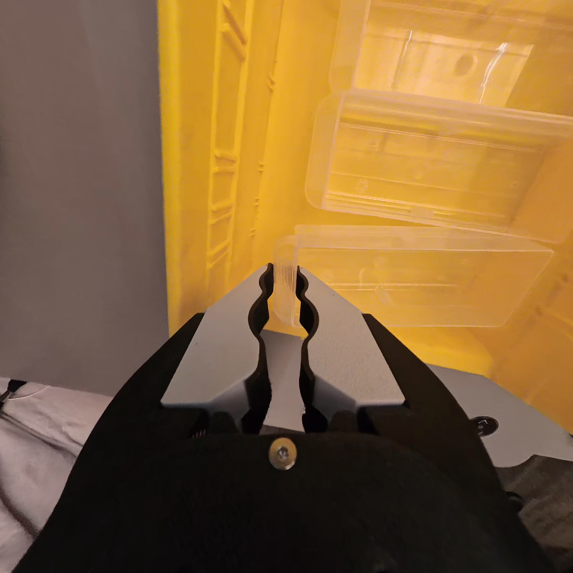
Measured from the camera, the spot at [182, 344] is 8 centimetres away.
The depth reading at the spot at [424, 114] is 15 centimetres.
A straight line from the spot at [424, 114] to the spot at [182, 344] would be 19 centimetres long.
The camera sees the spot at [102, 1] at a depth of 14 centimetres.
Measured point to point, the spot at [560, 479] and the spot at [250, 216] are 227 centimetres apart.
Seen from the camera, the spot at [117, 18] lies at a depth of 14 centimetres.
